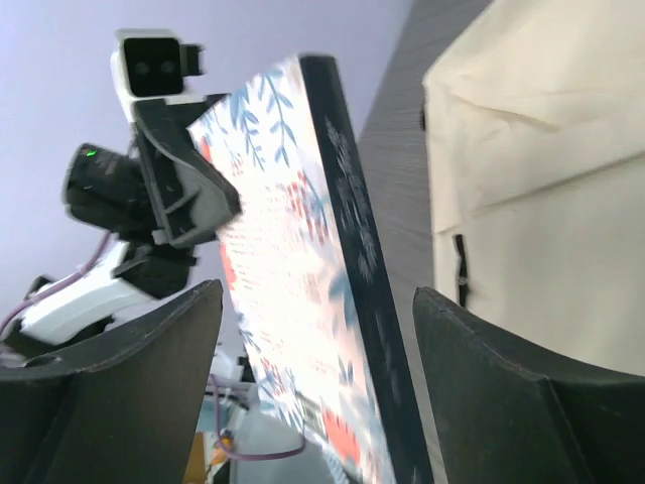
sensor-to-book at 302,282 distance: 18.2 centimeters
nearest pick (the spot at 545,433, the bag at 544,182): the spot at 545,433
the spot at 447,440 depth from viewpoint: 10.7 centimeters
